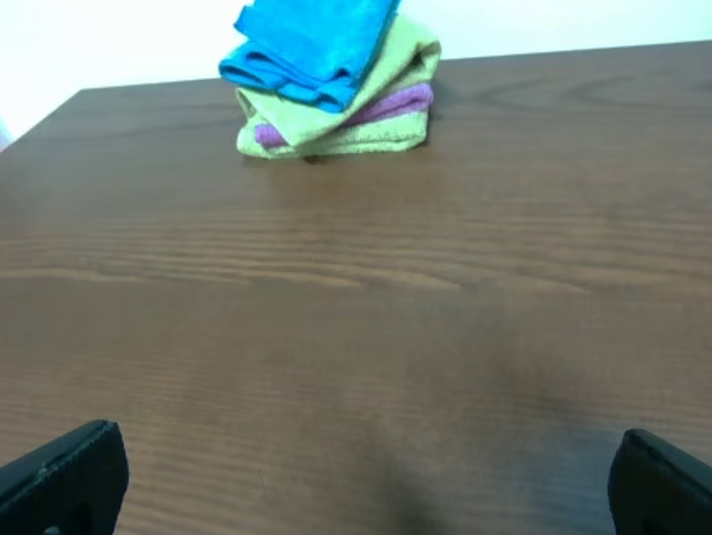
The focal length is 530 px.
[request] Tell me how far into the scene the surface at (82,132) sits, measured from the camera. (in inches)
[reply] 23.3
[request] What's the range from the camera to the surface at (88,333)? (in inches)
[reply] 13.6
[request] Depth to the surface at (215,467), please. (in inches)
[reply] 10.3
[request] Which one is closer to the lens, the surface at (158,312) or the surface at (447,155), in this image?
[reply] surface at (158,312)
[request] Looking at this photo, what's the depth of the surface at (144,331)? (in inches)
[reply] 13.4
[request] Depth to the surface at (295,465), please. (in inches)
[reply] 10.0
